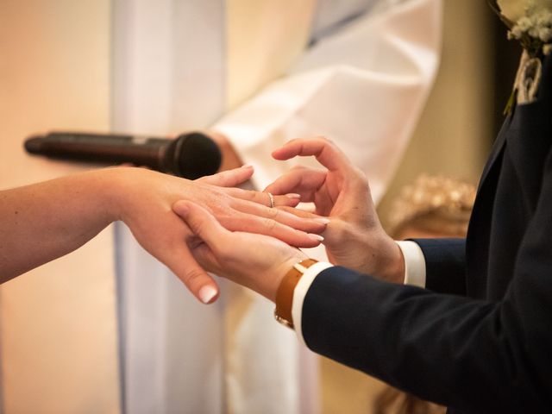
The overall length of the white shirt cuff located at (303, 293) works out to 0.07 m.
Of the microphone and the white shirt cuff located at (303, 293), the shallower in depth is the white shirt cuff.
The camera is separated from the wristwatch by 0.97 m.
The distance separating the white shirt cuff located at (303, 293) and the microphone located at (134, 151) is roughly 0.47 m.
